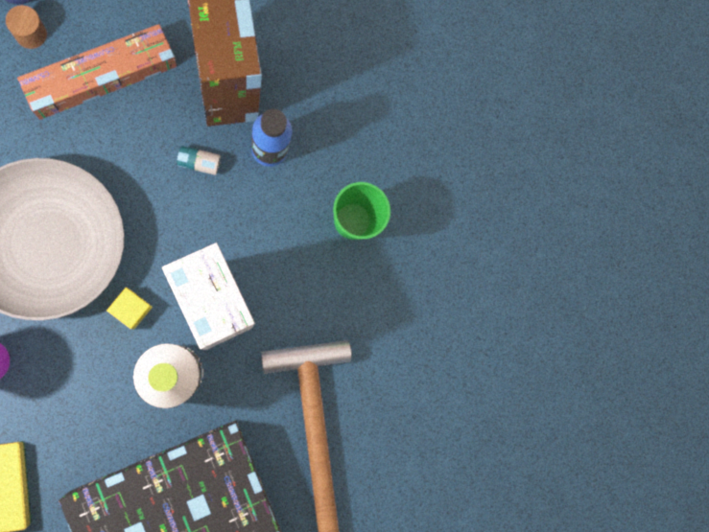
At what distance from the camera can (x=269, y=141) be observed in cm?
90.2

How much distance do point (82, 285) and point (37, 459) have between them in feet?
0.71

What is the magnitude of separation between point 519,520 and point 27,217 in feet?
2.40

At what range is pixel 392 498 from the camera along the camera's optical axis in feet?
3.19

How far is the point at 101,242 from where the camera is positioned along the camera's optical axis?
0.94m

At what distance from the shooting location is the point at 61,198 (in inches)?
37.26

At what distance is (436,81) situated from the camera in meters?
1.04

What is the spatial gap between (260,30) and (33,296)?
0.45 m

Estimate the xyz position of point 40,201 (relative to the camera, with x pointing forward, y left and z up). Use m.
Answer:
(0.945, 0.387, 0.079)

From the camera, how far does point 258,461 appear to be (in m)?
0.95

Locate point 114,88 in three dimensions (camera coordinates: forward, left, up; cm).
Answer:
(97.0, 30.3, 22.4)

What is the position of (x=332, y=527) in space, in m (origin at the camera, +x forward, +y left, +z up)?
(0.934, 0.027, -0.320)

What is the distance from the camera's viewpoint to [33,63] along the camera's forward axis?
0.97 m

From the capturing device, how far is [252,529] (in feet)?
2.91

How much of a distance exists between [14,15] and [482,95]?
603mm

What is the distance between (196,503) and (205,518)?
20 millimetres

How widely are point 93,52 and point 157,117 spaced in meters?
0.11

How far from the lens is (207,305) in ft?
2.62
